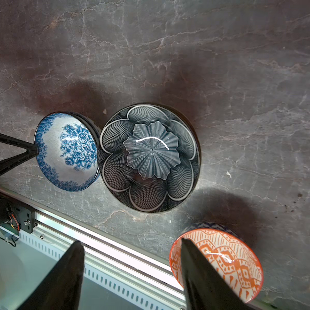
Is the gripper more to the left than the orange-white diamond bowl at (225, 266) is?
Yes.
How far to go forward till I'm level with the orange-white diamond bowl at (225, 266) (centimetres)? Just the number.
11.0
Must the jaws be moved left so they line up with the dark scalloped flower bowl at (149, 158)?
No.
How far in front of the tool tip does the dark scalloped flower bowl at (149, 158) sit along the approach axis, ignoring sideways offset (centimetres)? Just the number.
14.2
